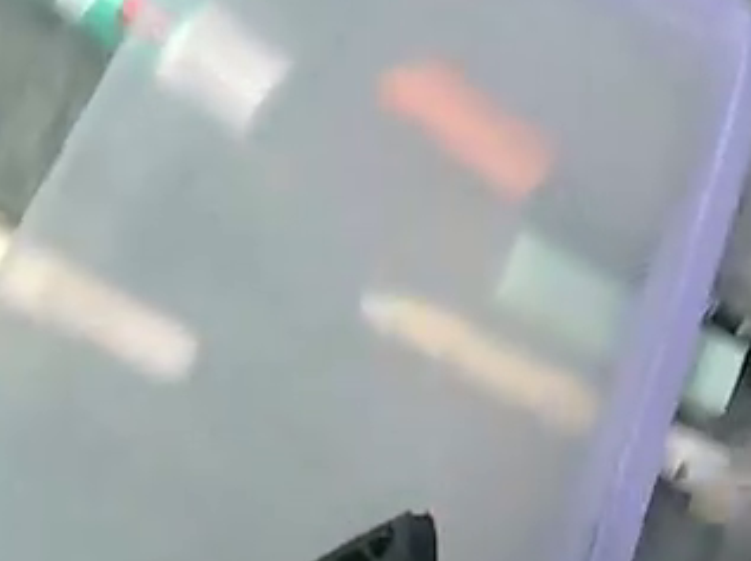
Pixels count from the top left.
The object referred to as the orange marker seen at (489,140) is roughly 4.3 centimetres long.
